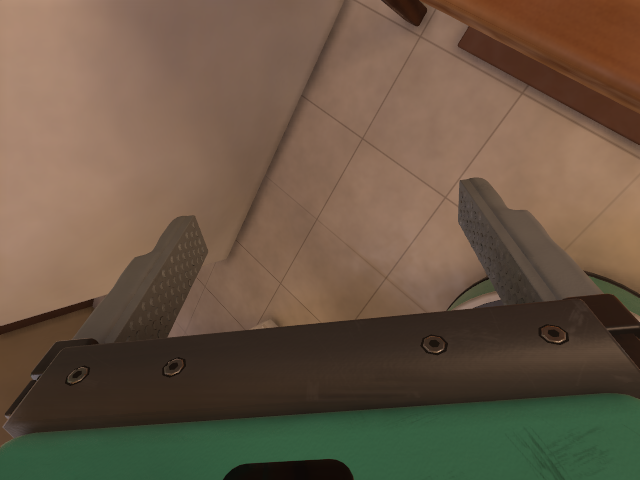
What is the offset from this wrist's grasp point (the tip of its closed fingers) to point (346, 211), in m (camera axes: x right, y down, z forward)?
(0.087, -0.086, 1.118)

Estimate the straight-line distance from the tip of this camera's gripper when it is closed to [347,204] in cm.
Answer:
112.0

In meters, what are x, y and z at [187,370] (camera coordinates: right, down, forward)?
(-0.026, 0.025, 0.074)

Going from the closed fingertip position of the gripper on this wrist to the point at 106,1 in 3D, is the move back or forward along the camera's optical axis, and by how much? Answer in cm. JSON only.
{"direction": "forward", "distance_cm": 52.8}

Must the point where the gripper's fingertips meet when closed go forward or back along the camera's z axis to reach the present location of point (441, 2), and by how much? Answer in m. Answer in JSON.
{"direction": "forward", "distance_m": 0.078}

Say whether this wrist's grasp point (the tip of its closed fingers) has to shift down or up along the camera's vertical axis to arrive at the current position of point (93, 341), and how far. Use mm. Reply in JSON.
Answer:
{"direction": "down", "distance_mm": 36}

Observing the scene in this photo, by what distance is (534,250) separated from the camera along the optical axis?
0.351 feet

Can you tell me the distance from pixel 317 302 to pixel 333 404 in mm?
1370

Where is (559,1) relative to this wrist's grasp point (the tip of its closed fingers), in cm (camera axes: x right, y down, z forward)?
(12.6, -11.8, 4.0)

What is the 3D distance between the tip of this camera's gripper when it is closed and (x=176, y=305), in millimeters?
69

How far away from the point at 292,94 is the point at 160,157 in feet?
1.582

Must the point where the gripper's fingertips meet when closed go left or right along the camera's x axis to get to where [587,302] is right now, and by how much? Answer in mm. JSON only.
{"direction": "right", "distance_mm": 59}

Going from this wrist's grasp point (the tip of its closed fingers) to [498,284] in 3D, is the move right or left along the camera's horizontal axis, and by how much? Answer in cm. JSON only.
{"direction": "right", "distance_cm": 5.5}

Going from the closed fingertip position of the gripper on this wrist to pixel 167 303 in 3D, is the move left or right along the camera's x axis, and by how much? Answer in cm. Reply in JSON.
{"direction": "left", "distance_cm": 5.6}

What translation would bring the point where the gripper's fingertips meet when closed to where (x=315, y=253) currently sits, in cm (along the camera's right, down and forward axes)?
(-1.9, 5.8, 121.8)

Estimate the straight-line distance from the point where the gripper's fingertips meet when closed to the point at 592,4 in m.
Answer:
0.182

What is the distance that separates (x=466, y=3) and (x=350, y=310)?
118.2 centimetres

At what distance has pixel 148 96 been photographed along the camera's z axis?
0.874m

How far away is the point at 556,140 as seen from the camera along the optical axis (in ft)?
3.055

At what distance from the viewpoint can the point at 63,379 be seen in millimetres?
77
